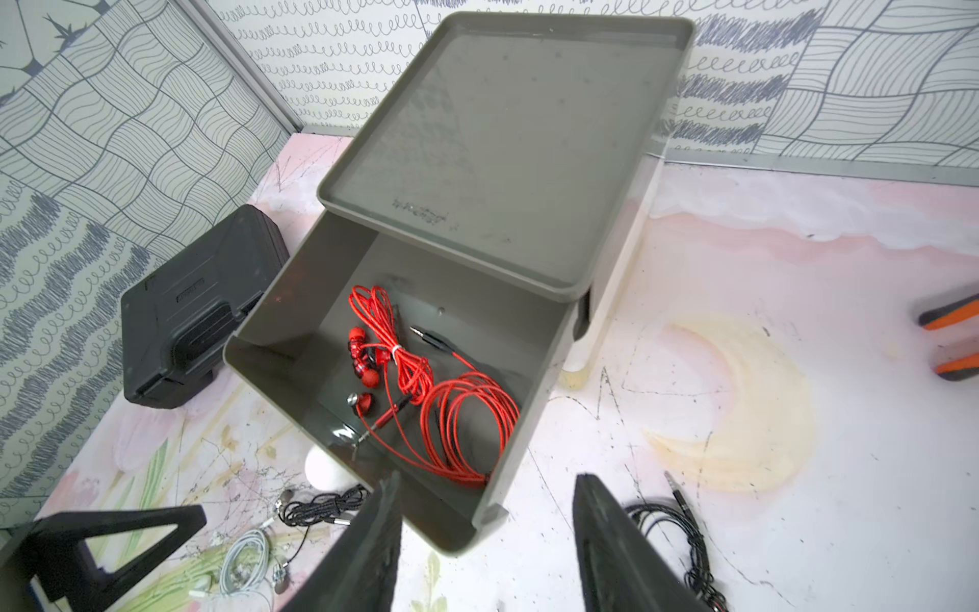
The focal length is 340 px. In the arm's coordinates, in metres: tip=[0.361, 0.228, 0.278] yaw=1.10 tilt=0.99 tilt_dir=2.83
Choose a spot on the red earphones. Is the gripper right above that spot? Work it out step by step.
Red earphones: at (423, 381)
Where the gripper would land: (550, 501)
Gap right in the image ≈ -0.066 m
Gap up in the image ≈ 0.063 m
Image right, in the arm's axes = (cos(yaw), sin(yaw)) = (cos(1.10), sin(1.10)) = (0.454, 0.891)
Image up, in the arm's axes = (-sin(yaw), cos(yaw)) = (-0.891, 0.454)
Move = gap right × image right + gap up × image up = -0.066 × (0.454, 0.891) + 0.063 × (-0.891, 0.454) = (-0.086, -0.030) m
Goal = tip + move = (0.361, 0.228) + (-0.086, -0.030) = (0.275, 0.198) m
Distance to move = √((-0.086)² + (-0.030)²) = 0.091 m
Lined up (within 0.02 m)? 0.091 ≥ 0.02, so no
